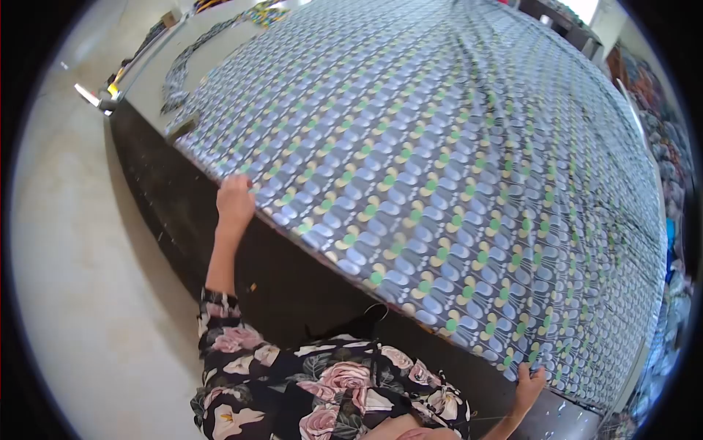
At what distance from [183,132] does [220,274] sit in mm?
594

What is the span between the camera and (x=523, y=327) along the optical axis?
33.1 centimetres

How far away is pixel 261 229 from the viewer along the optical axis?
124.5 cm

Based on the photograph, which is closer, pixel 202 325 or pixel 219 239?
pixel 202 325

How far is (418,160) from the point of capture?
1.459 ft

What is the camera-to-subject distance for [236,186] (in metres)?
0.38

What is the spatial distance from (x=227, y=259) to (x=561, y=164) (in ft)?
2.65

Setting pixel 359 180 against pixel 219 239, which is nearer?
pixel 219 239

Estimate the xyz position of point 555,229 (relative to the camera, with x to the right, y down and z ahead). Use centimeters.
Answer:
(44.4, 0.1, 35.6)

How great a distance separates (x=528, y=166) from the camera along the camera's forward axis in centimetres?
40.8

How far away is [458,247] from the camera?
0.39 meters

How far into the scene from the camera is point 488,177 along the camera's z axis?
0.42 m

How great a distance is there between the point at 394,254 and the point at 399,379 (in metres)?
0.22

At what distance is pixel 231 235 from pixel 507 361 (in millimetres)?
574

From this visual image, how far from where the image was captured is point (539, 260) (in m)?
0.36

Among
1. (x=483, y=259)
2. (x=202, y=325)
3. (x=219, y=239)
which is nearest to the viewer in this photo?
(x=202, y=325)

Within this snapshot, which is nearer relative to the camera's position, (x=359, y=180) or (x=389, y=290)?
(x=389, y=290)

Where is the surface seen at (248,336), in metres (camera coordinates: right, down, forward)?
(-0.160, 0.158, 0.277)

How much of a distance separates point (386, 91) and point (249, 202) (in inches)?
16.70

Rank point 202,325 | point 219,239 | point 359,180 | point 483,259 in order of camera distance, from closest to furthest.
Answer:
point 202,325, point 219,239, point 483,259, point 359,180

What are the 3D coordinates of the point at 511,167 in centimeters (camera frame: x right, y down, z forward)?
(35.2, -14.0, 40.7)

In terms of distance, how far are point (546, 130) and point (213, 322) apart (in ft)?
2.93

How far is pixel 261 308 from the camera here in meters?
1.33
